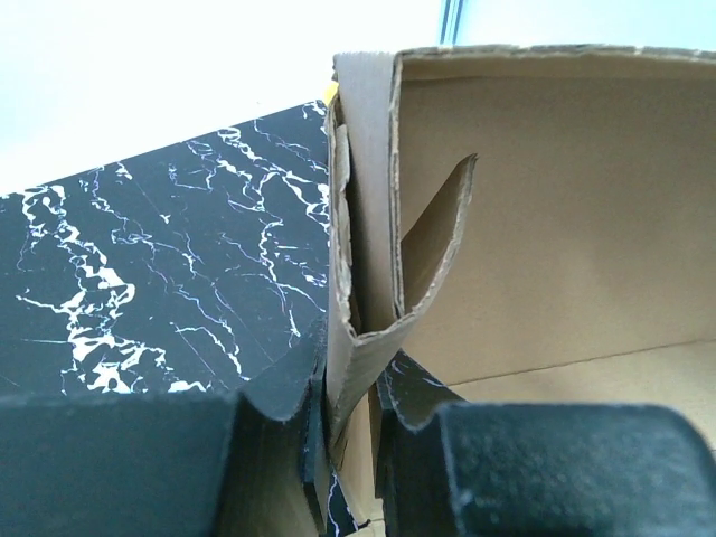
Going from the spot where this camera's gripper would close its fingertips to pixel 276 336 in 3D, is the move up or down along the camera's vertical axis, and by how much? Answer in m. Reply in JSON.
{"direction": "down", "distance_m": 0.028}

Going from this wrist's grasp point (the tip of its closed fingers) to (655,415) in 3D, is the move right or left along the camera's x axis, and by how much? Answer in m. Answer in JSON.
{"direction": "right", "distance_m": 0.025}

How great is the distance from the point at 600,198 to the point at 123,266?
359 mm

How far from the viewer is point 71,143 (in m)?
0.476

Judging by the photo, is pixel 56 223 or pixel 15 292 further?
pixel 56 223

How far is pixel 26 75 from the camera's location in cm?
41.7

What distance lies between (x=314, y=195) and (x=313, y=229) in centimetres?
5.6

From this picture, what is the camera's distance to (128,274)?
0.365 m

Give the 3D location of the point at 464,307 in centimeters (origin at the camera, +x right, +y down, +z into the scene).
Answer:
(4.9, 1.6, 20.4)

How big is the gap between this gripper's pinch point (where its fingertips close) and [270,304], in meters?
0.211

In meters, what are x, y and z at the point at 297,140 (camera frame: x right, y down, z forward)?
(-0.076, -0.162, 0.533)

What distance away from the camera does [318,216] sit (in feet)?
1.413

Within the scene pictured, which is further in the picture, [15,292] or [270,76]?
[270,76]

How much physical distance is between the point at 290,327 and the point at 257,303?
0.037 m

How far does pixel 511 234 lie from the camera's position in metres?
0.178

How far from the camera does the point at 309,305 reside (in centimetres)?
34.9

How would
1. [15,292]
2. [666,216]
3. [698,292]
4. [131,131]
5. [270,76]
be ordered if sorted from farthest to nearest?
[270,76]
[131,131]
[15,292]
[698,292]
[666,216]

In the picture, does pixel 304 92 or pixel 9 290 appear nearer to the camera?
pixel 9 290

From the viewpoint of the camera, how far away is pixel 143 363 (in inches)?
12.02

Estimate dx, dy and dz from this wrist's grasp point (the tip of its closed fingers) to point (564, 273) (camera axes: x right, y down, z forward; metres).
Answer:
(0.097, -0.019, 0.052)

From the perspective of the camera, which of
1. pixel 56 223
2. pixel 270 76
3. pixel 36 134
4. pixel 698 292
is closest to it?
pixel 698 292

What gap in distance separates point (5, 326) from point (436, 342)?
0.322 meters

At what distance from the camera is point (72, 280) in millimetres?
358

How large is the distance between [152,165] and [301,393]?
0.479 m

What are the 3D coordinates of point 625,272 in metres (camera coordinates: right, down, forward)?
(0.128, 0.000, 0.207)

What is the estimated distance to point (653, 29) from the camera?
519mm

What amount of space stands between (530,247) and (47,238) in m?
0.413
